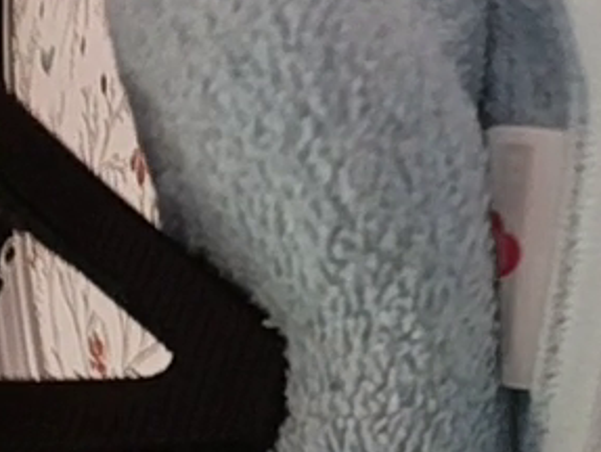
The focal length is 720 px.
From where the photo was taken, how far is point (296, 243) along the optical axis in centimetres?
7.6

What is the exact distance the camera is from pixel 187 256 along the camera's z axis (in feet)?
0.283

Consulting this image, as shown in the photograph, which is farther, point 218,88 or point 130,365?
point 130,365

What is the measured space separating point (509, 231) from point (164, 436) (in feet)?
0.151

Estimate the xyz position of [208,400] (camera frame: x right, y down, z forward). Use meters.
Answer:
(-0.011, 0.020, 0.081)

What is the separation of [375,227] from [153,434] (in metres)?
0.035

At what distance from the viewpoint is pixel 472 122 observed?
0.255ft

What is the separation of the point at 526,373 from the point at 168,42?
0.055m

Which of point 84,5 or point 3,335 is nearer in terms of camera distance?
point 84,5

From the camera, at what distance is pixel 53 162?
8.8 cm

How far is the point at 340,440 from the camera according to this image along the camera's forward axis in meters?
0.075

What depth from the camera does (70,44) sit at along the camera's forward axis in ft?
0.964

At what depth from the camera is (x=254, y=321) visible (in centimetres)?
8.3

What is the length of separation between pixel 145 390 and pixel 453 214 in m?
0.041

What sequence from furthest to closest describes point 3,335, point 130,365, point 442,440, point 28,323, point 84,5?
point 3,335 → point 28,323 → point 84,5 → point 130,365 → point 442,440

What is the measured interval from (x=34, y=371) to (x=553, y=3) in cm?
29.9

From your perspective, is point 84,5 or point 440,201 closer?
point 440,201

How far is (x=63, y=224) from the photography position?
0.282ft

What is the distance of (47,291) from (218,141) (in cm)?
24.7

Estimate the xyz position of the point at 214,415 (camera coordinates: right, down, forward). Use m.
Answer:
(-0.010, 0.022, 0.081)

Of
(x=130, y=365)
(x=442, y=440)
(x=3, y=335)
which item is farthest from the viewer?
(x=3, y=335)

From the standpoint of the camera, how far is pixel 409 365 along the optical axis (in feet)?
0.239

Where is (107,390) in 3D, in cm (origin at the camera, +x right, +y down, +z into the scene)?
(-2.3, 1.9, 8.1)
